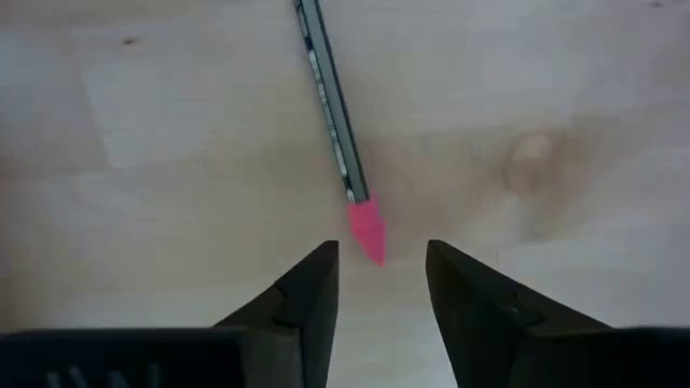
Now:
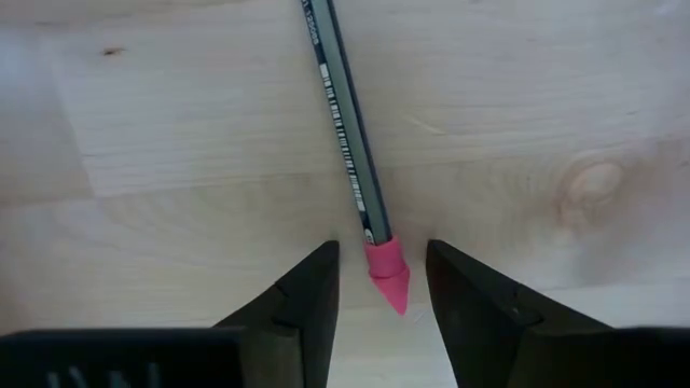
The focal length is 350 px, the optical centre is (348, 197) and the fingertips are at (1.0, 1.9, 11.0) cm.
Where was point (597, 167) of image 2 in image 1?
[534, 138]
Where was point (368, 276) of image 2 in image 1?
[350, 231]
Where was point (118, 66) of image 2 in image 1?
[134, 54]
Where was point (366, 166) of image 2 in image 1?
[346, 136]
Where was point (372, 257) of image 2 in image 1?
[353, 214]
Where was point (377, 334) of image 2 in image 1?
[359, 284]
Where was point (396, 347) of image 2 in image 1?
[376, 296]
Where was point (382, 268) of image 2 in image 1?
[361, 224]
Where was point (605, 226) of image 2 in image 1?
[543, 190]
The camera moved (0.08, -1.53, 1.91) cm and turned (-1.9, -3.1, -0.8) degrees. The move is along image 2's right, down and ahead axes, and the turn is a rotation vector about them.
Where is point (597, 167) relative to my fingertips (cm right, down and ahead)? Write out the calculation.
In image 1: (534, 138)
Lens distortion: small
Corrected for the turn = (534, 138) rotated by (1.9, 3.1, 0.8) degrees = (561, 127)
Shift in y = 127 - 167 = -40 px
Pixels from centre = 127 - 197 = -70 px
Depth = (focal length * move down - pixels from centre * move ahead) / shift = (350 * (-1.53) - (-70) * 1.91) / (-40) = (-535.5 - (-133.7)) / (-40) = -401.8 / (-40) = 10.0 cm
Right of the camera = (x - centre x) * depth / focal length = (597 - 348) * 10.0 / 350 = 7.1 cm
Down from the camera = (y - centre y) * depth / focal length = (167 - 197) * 10.0 / 350 = -0.9 cm
Offset = (right, down, depth) - fingertips = (7.1, -0.9, 10.0) - (1.0, 1.9, 11.0) = (6.1, -2.8, -1.0) cm
Would closing now pinch that exact spot? no
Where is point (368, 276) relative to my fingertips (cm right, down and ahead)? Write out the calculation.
In image 1: (350, 231)
Lens distortion: small
Corrected for the turn = (350, 231) rotated by (1.9, 3.1, 0.8) degrees = (369, 220)
Shift in y = 220 - 276 = -56 px
Pixels from centre = 220 - 197 = 23 px
Depth = (focal length * move down - pixels from centre * move ahead) / shift = (350 * (-1.53) - 23 * 1.91) / (-56) = (-535.5 - 43.93) / (-56) = -579.43 / (-56) = 10.3 cm
Right of the camera = (x - centre x) * depth / focal length = (368 - 348) * 10.3 / 350 = 0.6 cm
Down from the camera = (y - centre y) * depth / focal length = (276 - 197) * 10.3 / 350 = 2.3 cm
Offset = (right, down, depth) - fingertips = (0.6, 2.3, 10.3) - (1.0, 1.9, 11.0) = (-0.4, 0.4, -0.7) cm
Would closing now pinch that exact spot? yes
